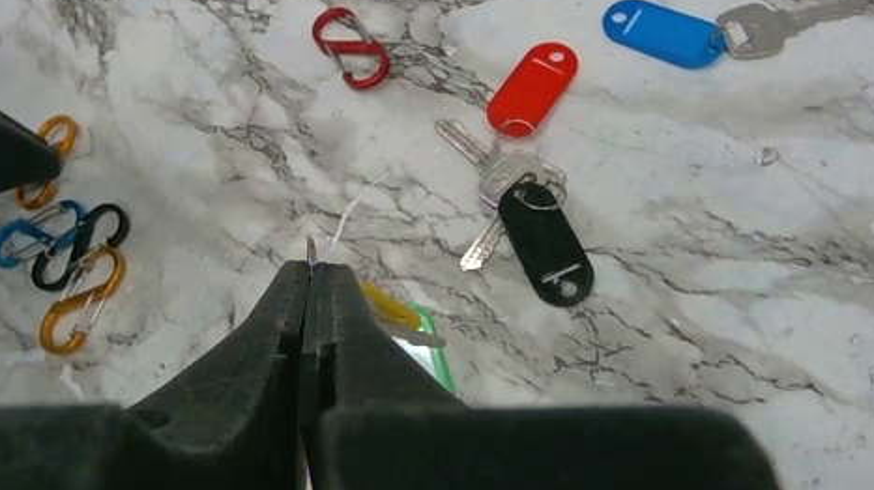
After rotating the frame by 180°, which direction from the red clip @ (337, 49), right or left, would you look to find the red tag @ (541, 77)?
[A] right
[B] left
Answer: [B] left
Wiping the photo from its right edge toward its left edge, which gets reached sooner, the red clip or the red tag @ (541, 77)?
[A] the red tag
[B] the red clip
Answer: [A] the red tag
